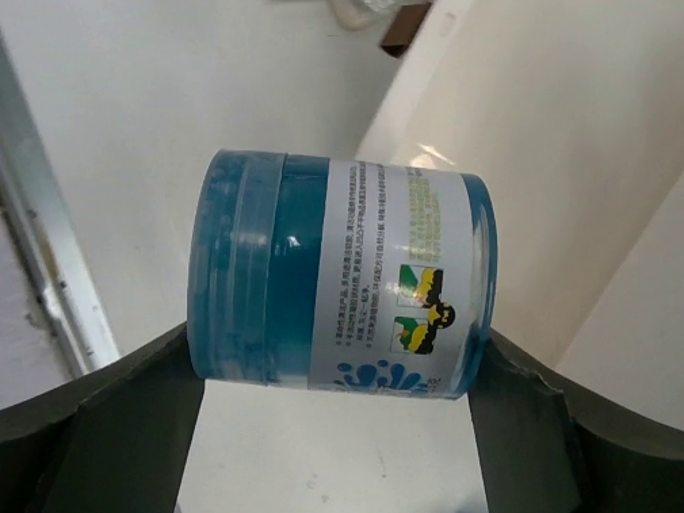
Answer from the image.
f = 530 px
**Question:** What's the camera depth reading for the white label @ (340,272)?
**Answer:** 0.118 m

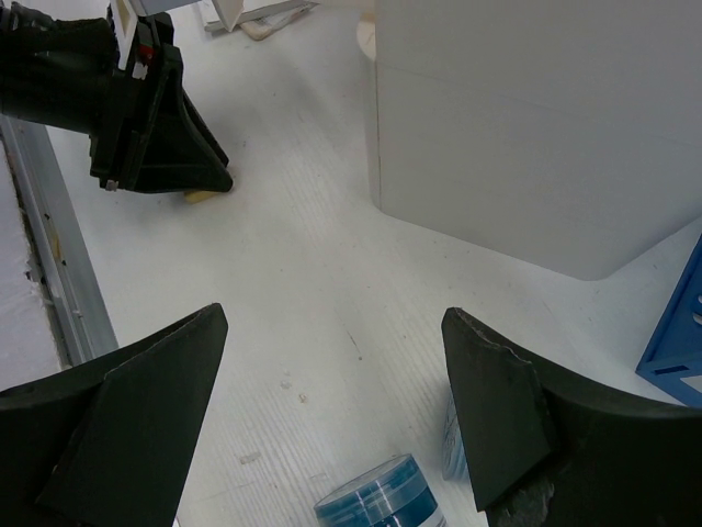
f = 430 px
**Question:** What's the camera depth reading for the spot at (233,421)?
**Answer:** 0.294 m

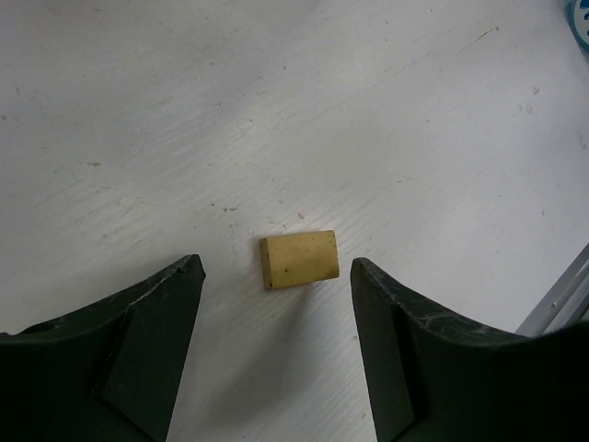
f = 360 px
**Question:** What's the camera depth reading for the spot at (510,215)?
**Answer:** 0.219 m

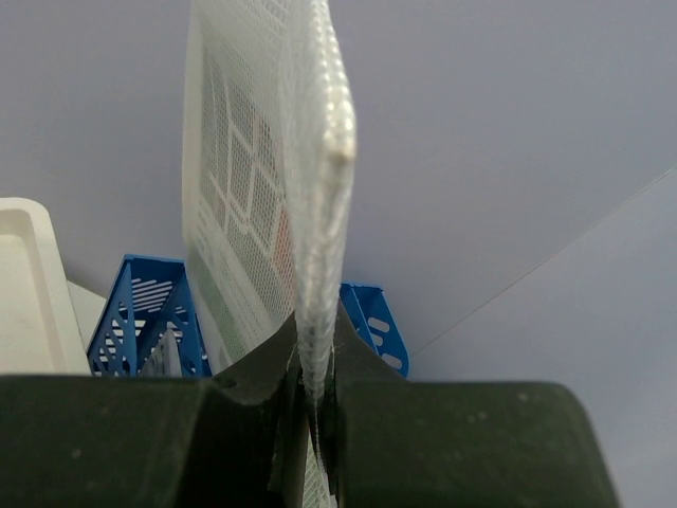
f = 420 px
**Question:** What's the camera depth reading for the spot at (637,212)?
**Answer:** 0.436 m

